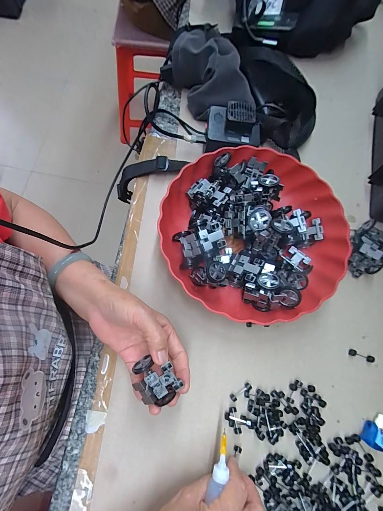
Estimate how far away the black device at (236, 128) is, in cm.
35.2
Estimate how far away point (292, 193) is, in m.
0.290
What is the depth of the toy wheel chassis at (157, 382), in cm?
25.0
